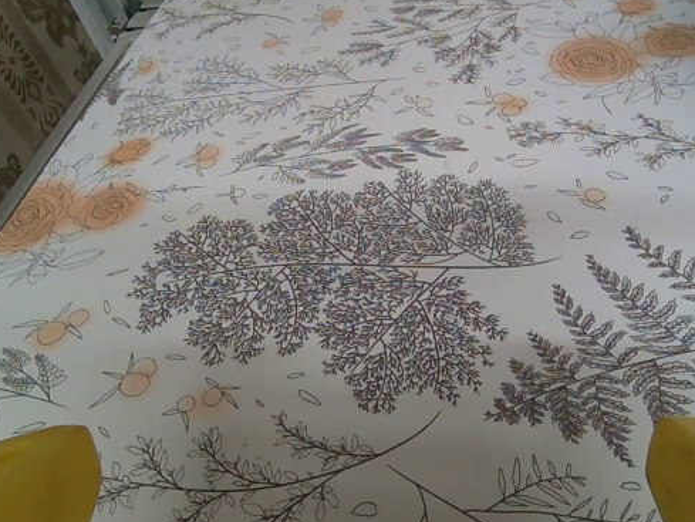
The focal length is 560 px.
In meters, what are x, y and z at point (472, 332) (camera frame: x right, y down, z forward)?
(0.041, 0.023, 0.183)

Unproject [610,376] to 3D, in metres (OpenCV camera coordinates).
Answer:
(0.079, 0.035, 0.166)

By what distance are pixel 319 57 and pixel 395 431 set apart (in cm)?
21.8

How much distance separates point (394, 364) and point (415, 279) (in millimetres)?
35

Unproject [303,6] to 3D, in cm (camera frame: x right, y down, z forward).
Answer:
(-2.8, -16.3, 34.9)

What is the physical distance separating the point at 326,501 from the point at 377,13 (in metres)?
0.28

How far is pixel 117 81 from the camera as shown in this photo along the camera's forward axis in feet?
1.08

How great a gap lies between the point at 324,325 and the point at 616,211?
11.6cm

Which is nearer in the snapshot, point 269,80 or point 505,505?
point 505,505

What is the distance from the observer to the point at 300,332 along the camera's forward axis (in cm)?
19.6

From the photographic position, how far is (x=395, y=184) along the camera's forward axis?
0.23 metres

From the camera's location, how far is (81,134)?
301 mm

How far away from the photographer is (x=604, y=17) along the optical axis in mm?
283

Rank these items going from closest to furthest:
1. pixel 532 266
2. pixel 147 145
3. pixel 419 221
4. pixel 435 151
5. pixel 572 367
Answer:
pixel 572 367
pixel 532 266
pixel 419 221
pixel 435 151
pixel 147 145

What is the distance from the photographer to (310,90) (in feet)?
0.94

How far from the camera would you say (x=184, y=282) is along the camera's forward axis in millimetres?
220

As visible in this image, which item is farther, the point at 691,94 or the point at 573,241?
the point at 691,94

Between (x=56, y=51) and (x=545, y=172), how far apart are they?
368 millimetres

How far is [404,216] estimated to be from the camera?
221 millimetres

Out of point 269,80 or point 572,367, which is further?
point 269,80

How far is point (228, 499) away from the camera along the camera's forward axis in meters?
0.16

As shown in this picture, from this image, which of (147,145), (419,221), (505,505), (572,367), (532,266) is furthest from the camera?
(147,145)

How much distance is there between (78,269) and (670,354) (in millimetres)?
224
